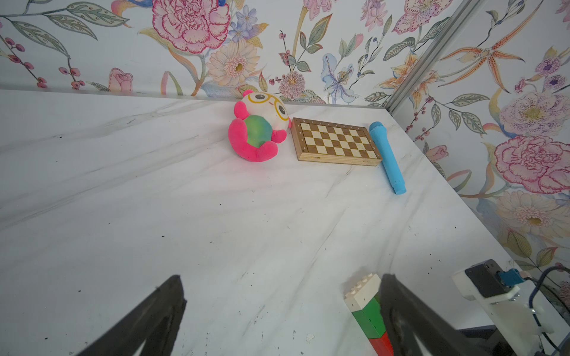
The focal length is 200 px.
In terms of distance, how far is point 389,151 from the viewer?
1.826 ft

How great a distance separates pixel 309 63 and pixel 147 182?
0.518 metres

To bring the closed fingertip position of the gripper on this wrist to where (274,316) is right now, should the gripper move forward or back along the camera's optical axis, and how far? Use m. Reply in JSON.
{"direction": "forward", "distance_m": 0.196}

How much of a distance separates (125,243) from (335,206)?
1.243 ft

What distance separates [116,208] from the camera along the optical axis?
1.034 ft

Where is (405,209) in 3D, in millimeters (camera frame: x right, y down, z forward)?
(307, 82, 498)

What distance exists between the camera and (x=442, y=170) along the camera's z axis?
69.5cm

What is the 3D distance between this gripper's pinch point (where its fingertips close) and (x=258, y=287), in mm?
242

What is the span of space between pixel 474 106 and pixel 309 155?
0.555 meters

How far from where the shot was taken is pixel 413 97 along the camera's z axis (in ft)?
2.488

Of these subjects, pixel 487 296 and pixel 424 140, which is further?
pixel 424 140

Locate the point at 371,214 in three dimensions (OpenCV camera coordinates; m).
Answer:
(0.202, 0.088, 0.455)

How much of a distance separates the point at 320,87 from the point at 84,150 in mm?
620

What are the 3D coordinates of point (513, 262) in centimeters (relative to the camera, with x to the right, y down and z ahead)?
(57.1, 20.6, 49.2)

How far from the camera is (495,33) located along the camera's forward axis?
1.803 ft

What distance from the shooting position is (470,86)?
60.9cm

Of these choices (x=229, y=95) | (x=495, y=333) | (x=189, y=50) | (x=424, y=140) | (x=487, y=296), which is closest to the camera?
(x=487, y=296)

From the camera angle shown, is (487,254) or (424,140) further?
(424,140)

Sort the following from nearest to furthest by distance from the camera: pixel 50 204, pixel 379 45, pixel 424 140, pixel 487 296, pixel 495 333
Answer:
pixel 487 296 < pixel 495 333 < pixel 50 204 < pixel 379 45 < pixel 424 140

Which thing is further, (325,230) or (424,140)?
(424,140)

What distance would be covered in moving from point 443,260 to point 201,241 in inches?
19.89

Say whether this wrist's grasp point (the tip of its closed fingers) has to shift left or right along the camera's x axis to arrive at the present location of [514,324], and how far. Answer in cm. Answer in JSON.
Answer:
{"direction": "right", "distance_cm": 24.7}

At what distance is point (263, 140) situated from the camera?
419 millimetres

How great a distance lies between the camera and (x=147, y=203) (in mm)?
332

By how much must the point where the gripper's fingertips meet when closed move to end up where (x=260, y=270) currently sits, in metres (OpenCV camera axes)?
(-0.036, 0.095, 0.226)

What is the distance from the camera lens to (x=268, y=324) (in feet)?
0.929

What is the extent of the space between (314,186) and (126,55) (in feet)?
1.628
